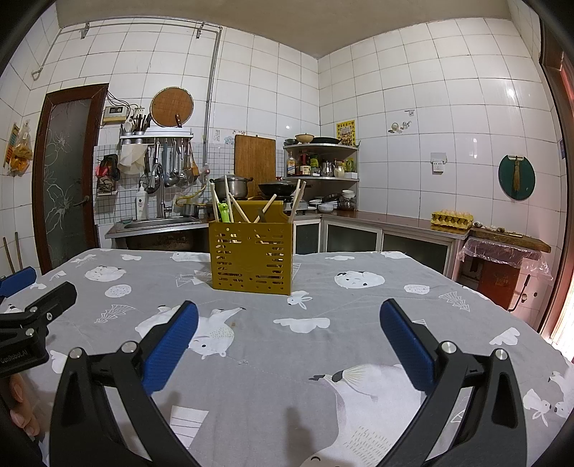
further back: the spot at pixel (x=236, y=386) or the spot at pixel (x=327, y=133) ... The spot at pixel (x=327, y=133).
greater camera distance (the spot at pixel (x=174, y=336), the spot at pixel (x=268, y=252)) ... The spot at pixel (x=268, y=252).
the spot at pixel (x=467, y=232) depth (from camera) ... 102.8 cm.
the spot at pixel (x=103, y=194) depth value ... 108.8 cm.
